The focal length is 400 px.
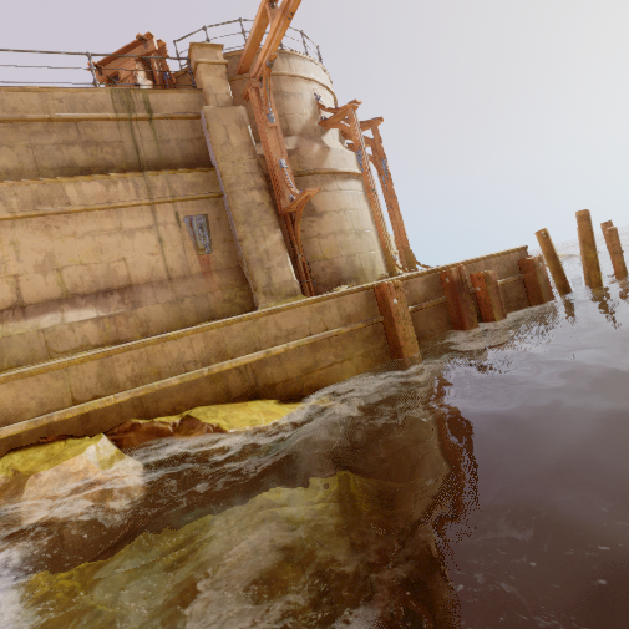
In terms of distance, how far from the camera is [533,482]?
4.13 metres

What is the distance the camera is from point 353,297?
773 cm

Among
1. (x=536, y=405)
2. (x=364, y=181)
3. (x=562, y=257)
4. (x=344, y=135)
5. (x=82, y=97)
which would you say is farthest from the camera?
(x=562, y=257)

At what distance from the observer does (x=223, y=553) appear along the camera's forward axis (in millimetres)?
3256

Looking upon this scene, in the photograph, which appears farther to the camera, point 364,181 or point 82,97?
point 364,181

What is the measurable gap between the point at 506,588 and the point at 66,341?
314 inches

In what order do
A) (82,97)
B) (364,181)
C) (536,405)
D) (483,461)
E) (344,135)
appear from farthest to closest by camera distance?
1. (344,135)
2. (364,181)
3. (82,97)
4. (536,405)
5. (483,461)

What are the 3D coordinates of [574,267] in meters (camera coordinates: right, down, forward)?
(19.19, -3.53, 28.79)

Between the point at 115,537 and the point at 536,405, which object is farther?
the point at 536,405

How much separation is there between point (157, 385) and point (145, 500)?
1.52m

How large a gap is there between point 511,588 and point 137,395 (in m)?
5.06

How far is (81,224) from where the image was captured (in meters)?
8.42

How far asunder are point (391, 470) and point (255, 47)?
9883 millimetres

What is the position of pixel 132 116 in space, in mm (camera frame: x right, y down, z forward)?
(-4199, -4597, 9063)

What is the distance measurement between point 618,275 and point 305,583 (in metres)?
10.2

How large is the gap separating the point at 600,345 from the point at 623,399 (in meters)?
3.33

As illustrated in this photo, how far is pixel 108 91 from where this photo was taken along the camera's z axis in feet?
29.5

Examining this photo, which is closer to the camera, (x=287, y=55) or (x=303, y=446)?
(x=303, y=446)

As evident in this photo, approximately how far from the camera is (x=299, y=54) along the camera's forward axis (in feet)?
36.4

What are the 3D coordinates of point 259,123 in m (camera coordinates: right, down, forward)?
(-1.38, -4.83, 9.85)

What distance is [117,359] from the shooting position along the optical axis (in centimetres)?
600

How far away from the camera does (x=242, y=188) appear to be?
9536 millimetres

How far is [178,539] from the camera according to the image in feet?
16.3
